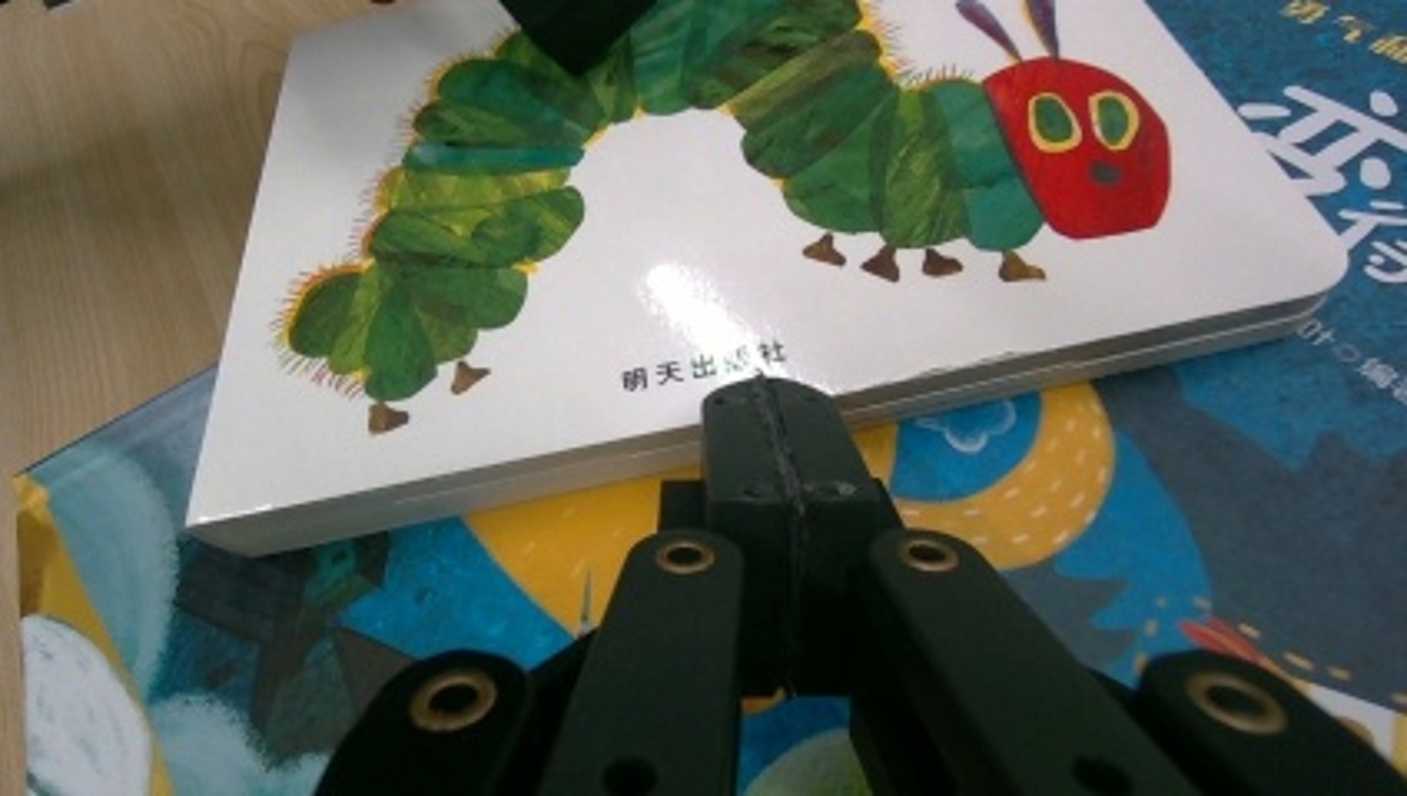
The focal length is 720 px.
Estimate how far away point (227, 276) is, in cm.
20.6
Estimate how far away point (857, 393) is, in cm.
9.4
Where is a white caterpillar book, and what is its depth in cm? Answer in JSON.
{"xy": [924, 207], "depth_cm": 10.5}
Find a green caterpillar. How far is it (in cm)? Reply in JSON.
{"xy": [887, 150], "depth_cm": 11.4}
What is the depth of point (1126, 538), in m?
0.100
